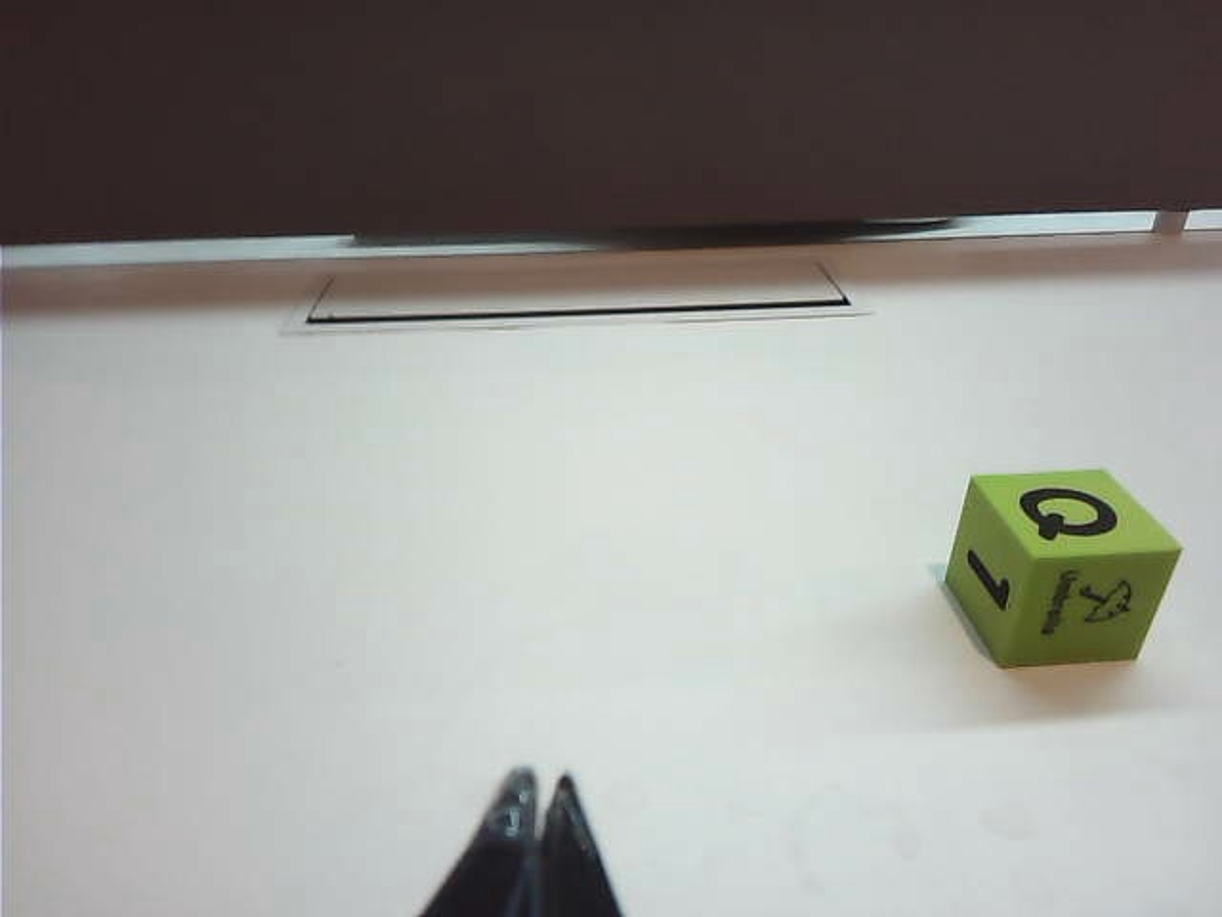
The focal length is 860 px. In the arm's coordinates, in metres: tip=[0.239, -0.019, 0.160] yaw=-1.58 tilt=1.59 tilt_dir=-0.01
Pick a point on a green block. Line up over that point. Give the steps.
Green block: at (1058, 574)
Going straight down, the gripper lands: below the image
Gap right in the image ≈ 0.150 m
Gap up in the image ≈ 0.175 m
Image right, in the arm's axes = (cos(yaw), sin(yaw)) = (cos(-1.58), sin(-1.58)) = (-0.009, -1.000)
Image up, in the arm's axes = (-sin(yaw), cos(yaw)) = (1.000, -0.009)
Move = gap right × image right + gap up × image up = 0.150 × (-0.009, -1.000) + 0.175 × (1.000, -0.009) = (0.174, -0.152) m
Target = tip + move = (0.239, -0.019) + (0.174, -0.152) = (0.413, -0.171) m
Distance to move = √(0.174² + (-0.152)²) = 0.231 m
Lined up already (within 0.02 m)? 0.231 ≥ 0.02, so no
